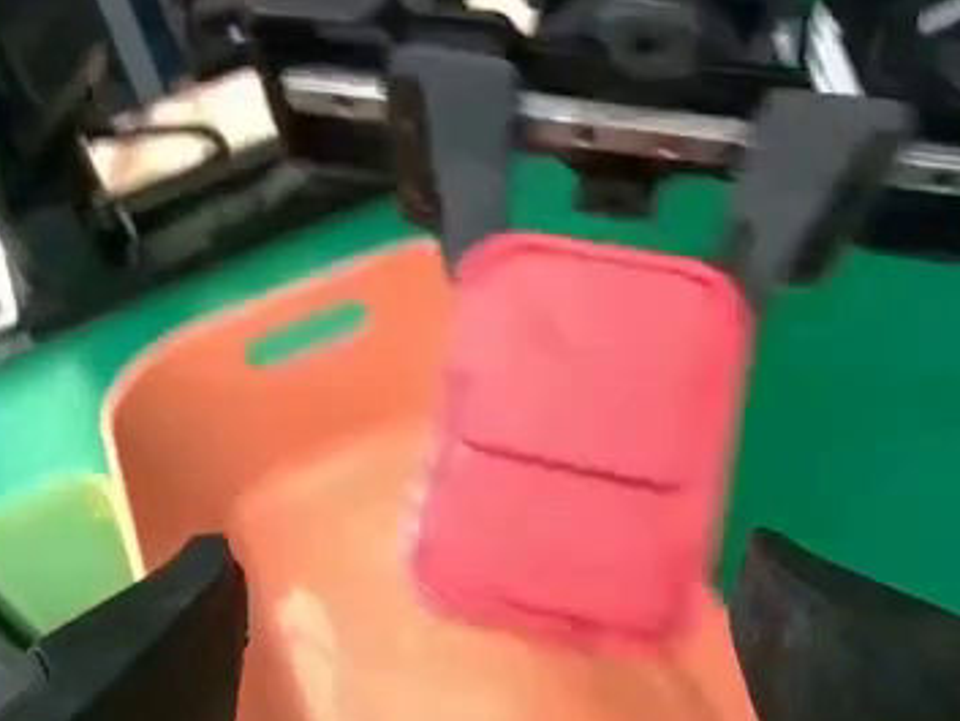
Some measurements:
Input: Would a 5 centimetres advance of the TCP along its approach vector fall short of the tin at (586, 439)? Return a boolean.
Output: False
Input: Would a 10 centimetres advance of the TCP along its approach vector fall short of the orange tray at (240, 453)? Return a boolean.
Output: True
Input: Teleop check: in the wrist view, should I jog up or down to line up with the tin, and how far? Reply in plain English.
Output: In the gripper's frame, the tin sits relative to its pointing line, up or down, at 0.8 centimetres up.
